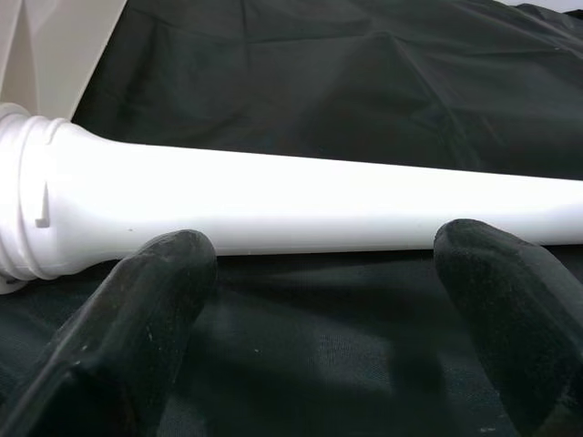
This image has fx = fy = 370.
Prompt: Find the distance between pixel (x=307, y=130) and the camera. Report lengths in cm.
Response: Roughly 20.3 centimetres from the viewpoint.

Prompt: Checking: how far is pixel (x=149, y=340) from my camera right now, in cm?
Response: The camera is 6.3 centimetres from pixel (x=149, y=340).

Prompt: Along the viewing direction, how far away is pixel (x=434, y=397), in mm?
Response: That's 111 millimetres.

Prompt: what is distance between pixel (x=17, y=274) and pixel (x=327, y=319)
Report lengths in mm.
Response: Around 94 millimetres.

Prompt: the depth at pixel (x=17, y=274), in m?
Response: Estimated at 0.103 metres.

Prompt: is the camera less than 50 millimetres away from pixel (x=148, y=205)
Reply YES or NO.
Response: NO

